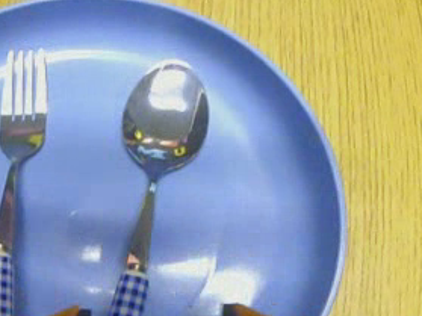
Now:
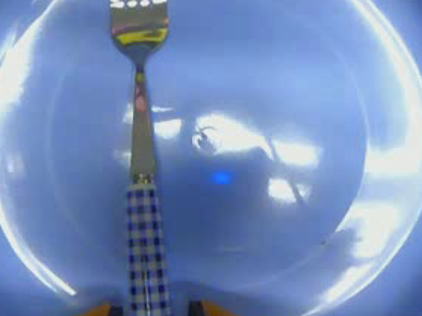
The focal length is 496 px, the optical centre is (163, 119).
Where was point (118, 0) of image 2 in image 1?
[8, 110]
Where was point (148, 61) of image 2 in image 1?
[26, 163]
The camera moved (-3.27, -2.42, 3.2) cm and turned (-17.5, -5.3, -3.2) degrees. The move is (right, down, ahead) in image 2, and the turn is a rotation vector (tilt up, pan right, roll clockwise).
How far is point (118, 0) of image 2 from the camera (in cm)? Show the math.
Match in image 1: (8, 110)
Lens distortion: too large to triangulate
Estimated depth ~ 18.0 cm
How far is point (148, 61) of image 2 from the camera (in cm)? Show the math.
Match in image 1: (26, 163)
Lens distortion: too large to triangulate
Estimated depth ~ 18.3 cm
